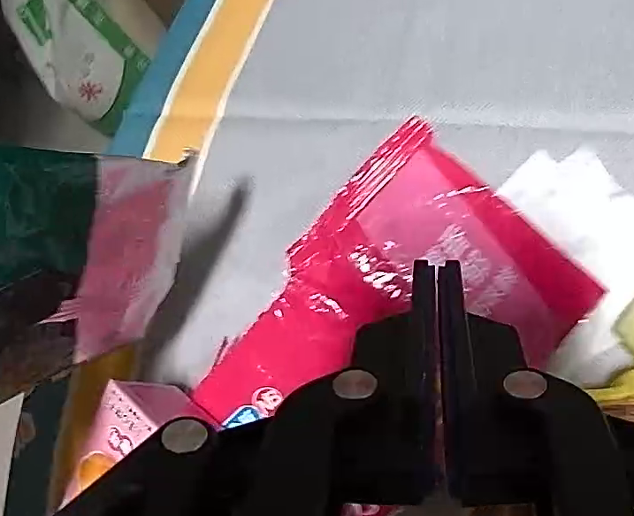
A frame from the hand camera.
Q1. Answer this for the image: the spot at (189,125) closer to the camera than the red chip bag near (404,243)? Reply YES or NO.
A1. NO

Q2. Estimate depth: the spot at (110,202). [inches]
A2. approx. 7.6 inches

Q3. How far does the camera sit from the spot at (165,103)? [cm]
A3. approx. 36.0 centimetres

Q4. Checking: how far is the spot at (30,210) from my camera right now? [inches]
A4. approx. 6.4 inches

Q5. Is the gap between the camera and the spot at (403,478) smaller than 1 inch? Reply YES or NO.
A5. NO

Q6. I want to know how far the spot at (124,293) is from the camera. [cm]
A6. approx. 21.7 centimetres

